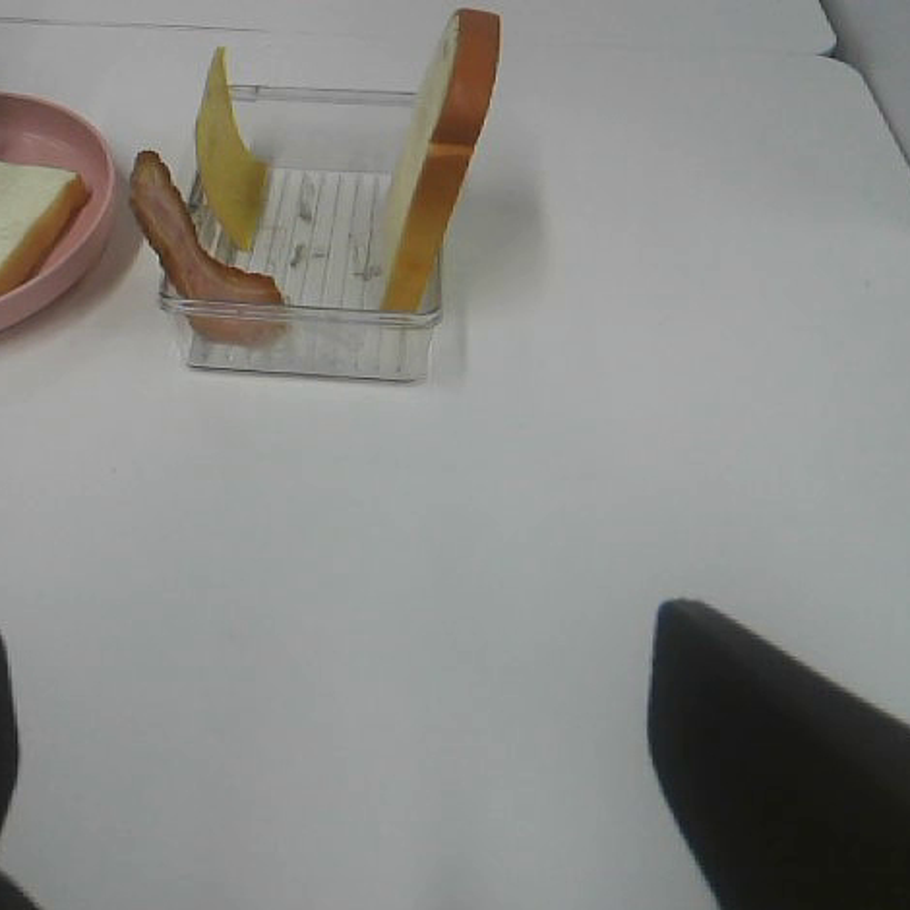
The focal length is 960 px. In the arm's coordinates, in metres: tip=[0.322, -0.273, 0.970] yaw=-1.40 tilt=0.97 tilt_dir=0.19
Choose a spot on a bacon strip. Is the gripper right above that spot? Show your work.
Bacon strip: pixel (204, 279)
Where the gripper would land: below the image
Offset right in the image ≈ -0.051 m
Offset up in the image ≈ 0.278 m
Image right, in the arm's axes = (cos(yaw), sin(yaw)) = (cos(-1.40), sin(-1.40)) = (0.170, -0.985)
Image up, in the arm's axes = (-sin(yaw), cos(yaw)) = (0.985, 0.170)
Move = offset right * image right + offset up * image up = -0.051 * (0.170, -0.985) + 0.278 * (0.985, 0.170) = (0.265, 0.097) m
Goal = tip + move = (0.322, -0.273) + (0.265, 0.097) = (0.587, -0.176) m
Distance to move = sqrt(0.265^2 + 0.097^2) = 0.282 m
Lined up (within 0.02 m)? 0.282 >= 0.02, so no
